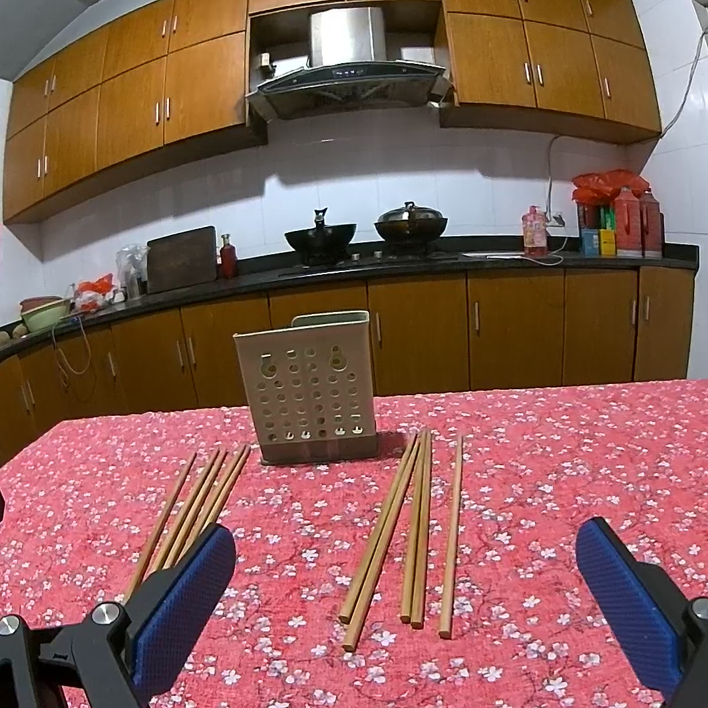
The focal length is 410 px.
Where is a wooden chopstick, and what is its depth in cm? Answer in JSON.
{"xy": [457, 483], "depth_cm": 36.0}
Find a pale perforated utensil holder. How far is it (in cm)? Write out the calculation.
Location: (309, 384)
Edges: (246, 393), (372, 384)
Span in the image = √((372 - 246)² + (393 - 384)²) = 126 px
Physical span ≈ 12.7 cm
Depth = focal length × physical span / span in the image = 410 × 12.7 / 126 = 41.3 cm
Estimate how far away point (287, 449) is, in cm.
41.3
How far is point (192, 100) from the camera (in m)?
1.250
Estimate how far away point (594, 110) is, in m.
1.412
